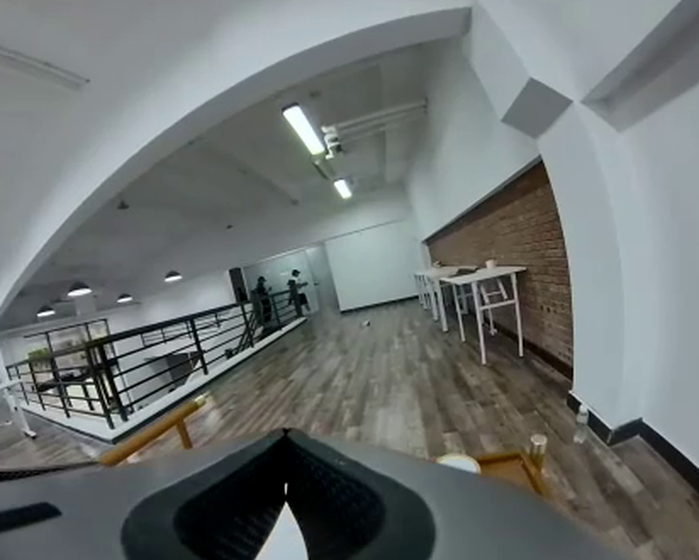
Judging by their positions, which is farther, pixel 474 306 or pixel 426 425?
pixel 474 306

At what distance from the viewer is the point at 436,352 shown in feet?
8.82

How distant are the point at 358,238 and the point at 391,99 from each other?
2654 millimetres

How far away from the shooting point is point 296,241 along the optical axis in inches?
200.20

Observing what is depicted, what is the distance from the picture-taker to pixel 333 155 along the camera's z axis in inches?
141.36

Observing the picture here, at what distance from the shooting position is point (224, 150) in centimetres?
309.6

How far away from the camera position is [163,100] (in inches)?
46.99

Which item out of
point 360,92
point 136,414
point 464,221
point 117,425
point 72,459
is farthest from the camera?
point 464,221

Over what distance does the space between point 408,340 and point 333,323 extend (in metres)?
2.00

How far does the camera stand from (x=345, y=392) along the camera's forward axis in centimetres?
216.1

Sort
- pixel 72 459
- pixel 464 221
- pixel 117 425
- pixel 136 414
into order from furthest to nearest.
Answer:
pixel 464 221 → pixel 136 414 → pixel 117 425 → pixel 72 459

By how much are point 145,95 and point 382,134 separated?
11.028 feet

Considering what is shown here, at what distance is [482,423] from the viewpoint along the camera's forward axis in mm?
1359

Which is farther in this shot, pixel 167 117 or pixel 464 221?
pixel 464 221

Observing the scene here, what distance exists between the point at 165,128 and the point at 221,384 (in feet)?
9.59

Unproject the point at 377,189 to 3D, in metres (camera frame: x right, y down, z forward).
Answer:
(0.624, -1.905, 5.429)

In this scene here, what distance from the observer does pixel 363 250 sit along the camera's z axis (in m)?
5.22

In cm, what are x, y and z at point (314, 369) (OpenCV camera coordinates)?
(-38.7, 105.2, 290.4)

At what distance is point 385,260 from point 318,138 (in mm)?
2757

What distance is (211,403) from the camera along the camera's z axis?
7.542ft

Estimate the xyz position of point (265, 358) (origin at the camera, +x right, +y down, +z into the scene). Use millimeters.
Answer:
(-1302, 1253, 3782)

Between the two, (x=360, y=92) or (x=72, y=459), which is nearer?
(x=72, y=459)

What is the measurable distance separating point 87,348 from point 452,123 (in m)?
4.15
